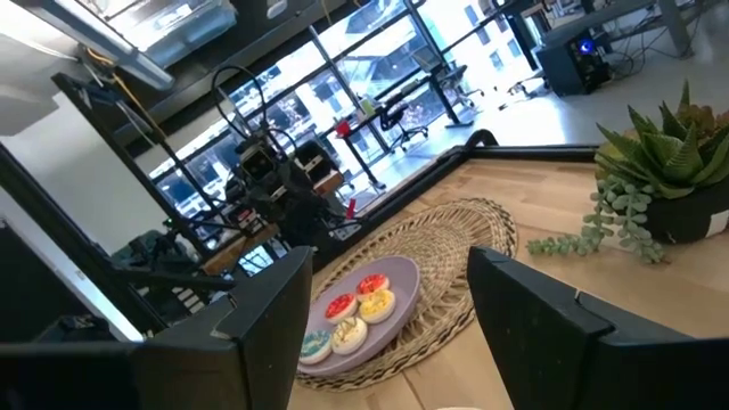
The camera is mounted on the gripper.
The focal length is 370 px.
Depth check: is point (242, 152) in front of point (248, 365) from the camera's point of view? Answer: No
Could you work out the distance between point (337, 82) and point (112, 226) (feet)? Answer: 8.8
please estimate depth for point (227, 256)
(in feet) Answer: 5.8
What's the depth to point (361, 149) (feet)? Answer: 14.3
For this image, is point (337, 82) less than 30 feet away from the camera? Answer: Yes
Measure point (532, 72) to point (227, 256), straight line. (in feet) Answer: 12.2
